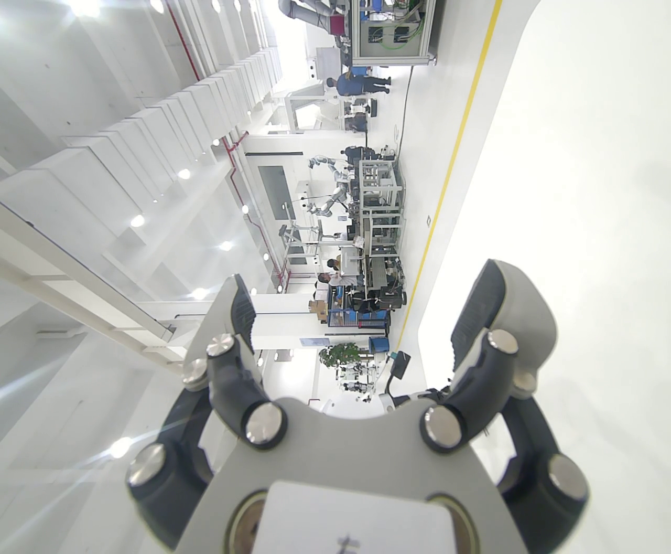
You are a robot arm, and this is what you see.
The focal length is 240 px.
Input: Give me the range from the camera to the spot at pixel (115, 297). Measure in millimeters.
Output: 3250 millimeters
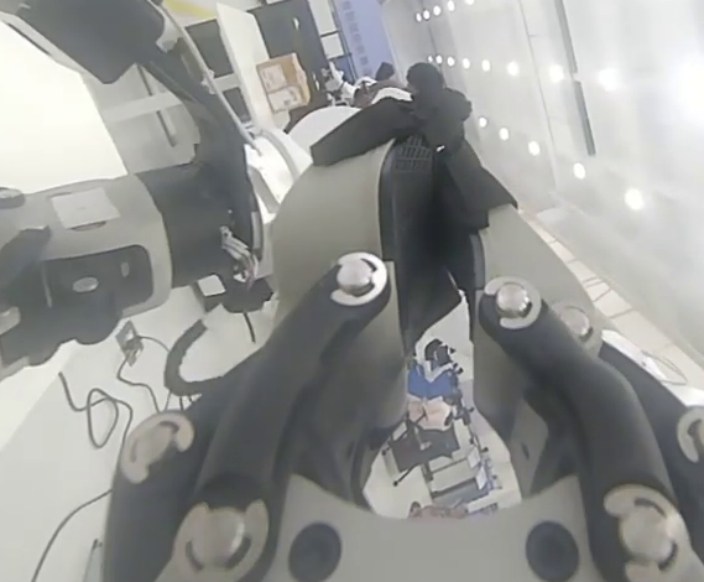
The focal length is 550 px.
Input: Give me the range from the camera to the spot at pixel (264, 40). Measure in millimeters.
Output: 2961 millimeters
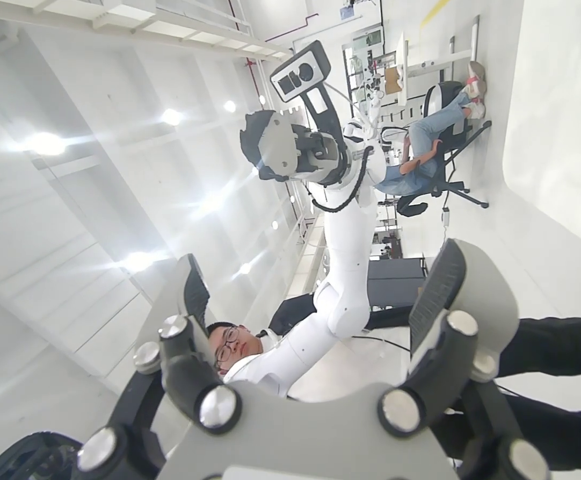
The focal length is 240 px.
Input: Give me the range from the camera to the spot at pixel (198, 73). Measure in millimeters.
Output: 4756 millimeters
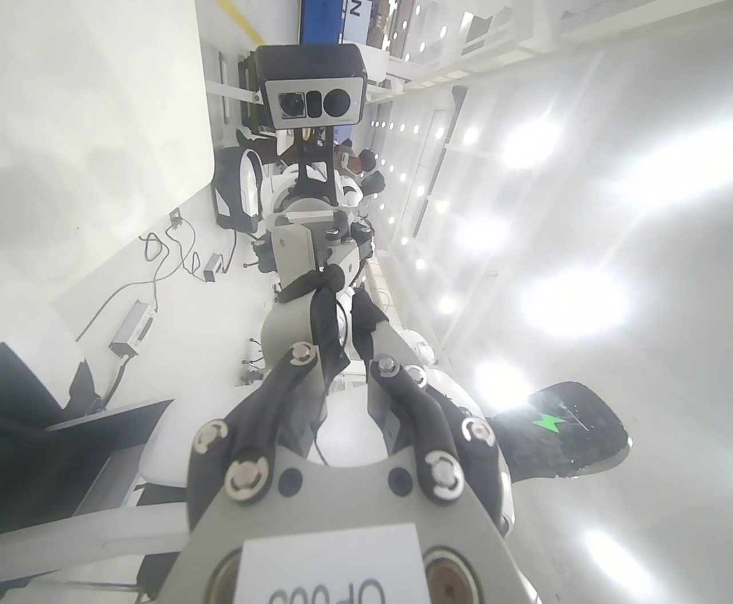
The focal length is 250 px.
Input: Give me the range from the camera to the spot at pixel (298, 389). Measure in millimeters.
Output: 83 millimeters
